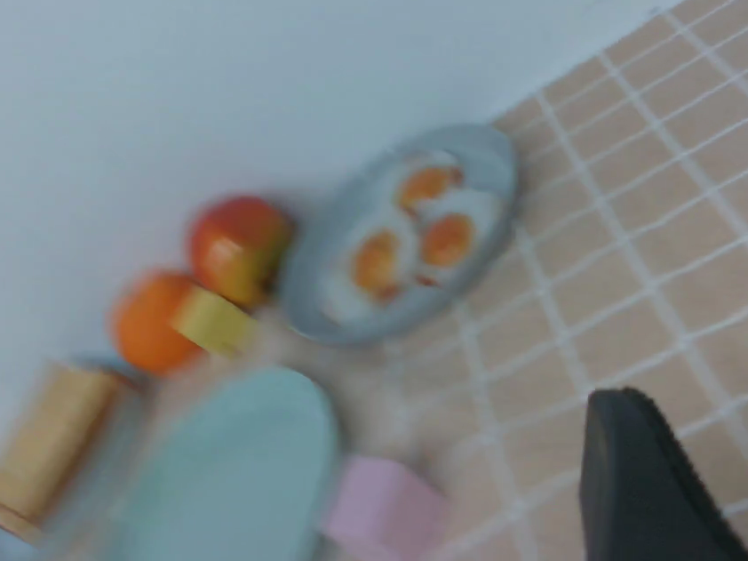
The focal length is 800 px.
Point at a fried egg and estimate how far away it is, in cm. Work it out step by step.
Location: (460, 220)
Opposite edges: (417, 274), (481, 191)
Apparent size = sqrt((481 - 417)^2 + (274 - 191)^2) = 105 px
Real size: about 6.7 cm
Depth = focal length * real size / apparent size = 800 * 6.7 / 105 = 51.0 cm
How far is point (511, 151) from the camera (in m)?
0.502
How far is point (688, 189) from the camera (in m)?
0.406
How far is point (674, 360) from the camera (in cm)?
33.9
